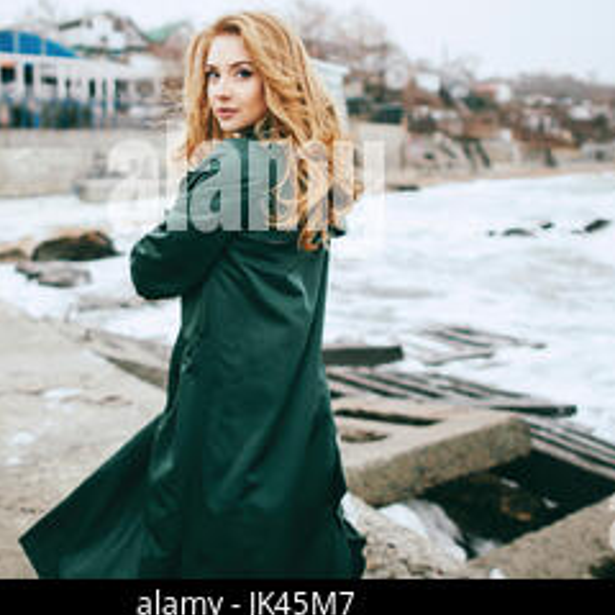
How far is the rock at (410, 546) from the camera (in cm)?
191.9
